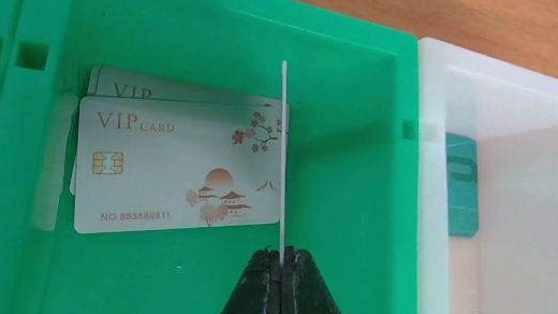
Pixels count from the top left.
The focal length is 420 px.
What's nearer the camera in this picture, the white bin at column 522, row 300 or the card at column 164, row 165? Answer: card
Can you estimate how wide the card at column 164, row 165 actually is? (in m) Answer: 0.054
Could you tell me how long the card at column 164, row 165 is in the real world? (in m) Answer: 0.086
